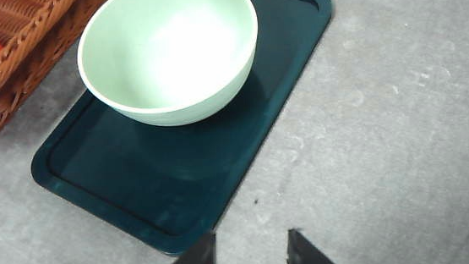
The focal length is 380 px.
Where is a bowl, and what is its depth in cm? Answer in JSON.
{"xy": [167, 48], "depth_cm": 32.7}
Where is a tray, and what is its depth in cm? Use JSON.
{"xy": [163, 184], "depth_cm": 29.2}
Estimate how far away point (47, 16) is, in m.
0.306
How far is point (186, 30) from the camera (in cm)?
32.5
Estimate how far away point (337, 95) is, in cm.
31.4
